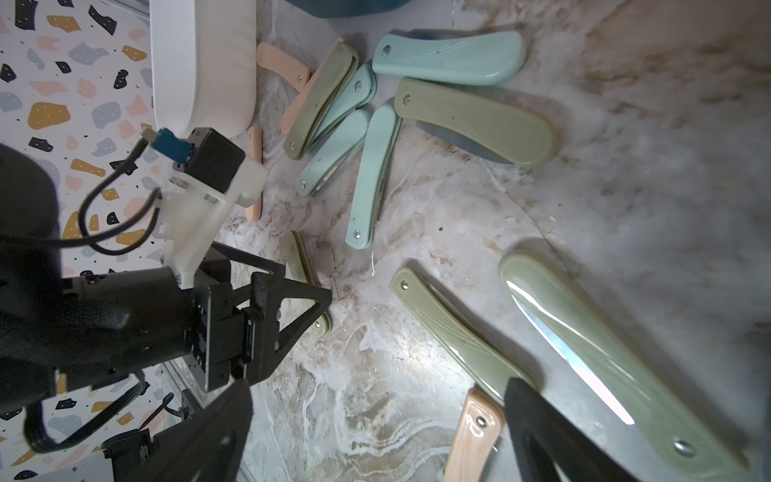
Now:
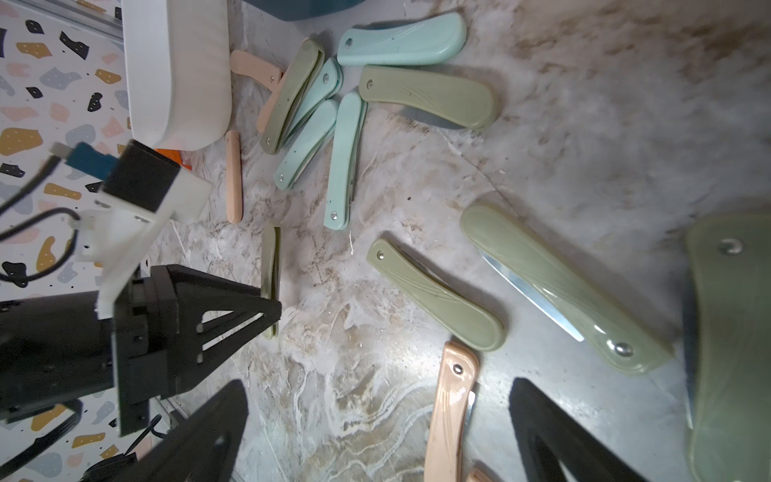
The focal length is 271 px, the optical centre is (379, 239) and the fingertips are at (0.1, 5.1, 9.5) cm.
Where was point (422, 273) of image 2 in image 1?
[449, 314]
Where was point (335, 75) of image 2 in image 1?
[368, 84]
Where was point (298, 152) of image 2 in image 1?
[323, 160]
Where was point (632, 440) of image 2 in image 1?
out of view
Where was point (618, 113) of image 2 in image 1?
[709, 175]
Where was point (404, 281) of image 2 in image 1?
[428, 318]
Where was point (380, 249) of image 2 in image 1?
[404, 279]
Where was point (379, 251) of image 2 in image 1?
[403, 281]
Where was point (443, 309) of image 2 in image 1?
[470, 356]
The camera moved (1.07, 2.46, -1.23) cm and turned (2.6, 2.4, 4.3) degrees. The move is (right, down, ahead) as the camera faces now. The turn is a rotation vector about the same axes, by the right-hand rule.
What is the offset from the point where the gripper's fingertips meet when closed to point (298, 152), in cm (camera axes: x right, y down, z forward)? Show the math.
Same point in image 1: (323, 160)
Lens distortion: small
Without the rotation = (323, 160) rotated by (-2.6, -2.4, -4.3) degrees = (306, 177)
Parallax in y = 177 - 152 = 25 px
Pixels from centre = 177 - 239 = -62 px
Depth = (focal length * move down - pixels from centre * move ahead) / parallax = (271 * 2.46 - (-62) * (-1.23)) / 25 = (666.66 - 76.26) / 25 = 590.4 / 25 = 23.6 cm
Right of the camera ≈ -7.1 cm
Down from the camera ≈ -7.1 cm
Offset = (right, down, depth) - fingertips = (-7.1, -7.1, 23.6) - (0.1, 5.1, 9.5) = (-7.2, -12.2, 14.1) cm
Between the fingers? no
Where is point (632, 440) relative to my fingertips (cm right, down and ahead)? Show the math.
Same point in image 1: out of view, so can't triangulate
Depth by eye ≈ 12.0 cm
Right of the camera ≈ 11.2 cm
Down from the camera ≈ 8.3 cm
Offset = (right, down, depth) - fingertips = (11.2, 8.3, 12.0) - (0.1, 5.1, 9.5) = (11.1, 3.2, 2.5) cm
Between the fingers? no
